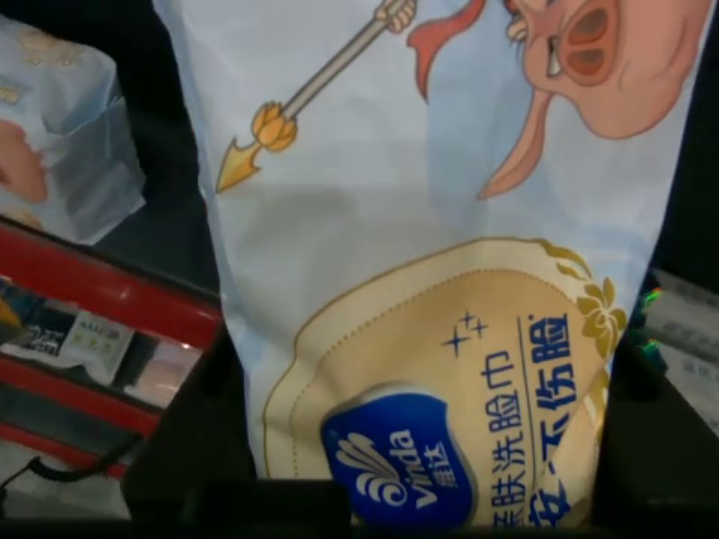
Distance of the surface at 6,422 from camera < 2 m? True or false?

true

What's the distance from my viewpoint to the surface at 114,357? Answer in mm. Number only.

683

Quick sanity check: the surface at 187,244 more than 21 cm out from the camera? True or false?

true

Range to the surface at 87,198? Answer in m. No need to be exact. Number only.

0.30

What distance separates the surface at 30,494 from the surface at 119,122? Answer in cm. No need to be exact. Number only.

106

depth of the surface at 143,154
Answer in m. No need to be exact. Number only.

0.38

